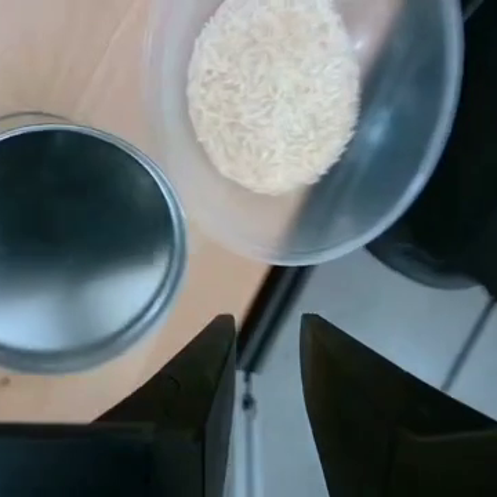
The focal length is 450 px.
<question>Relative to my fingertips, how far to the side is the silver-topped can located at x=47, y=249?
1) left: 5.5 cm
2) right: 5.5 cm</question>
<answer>1)</answer>
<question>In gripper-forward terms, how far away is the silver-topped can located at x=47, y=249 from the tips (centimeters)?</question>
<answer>0.9 cm.</answer>
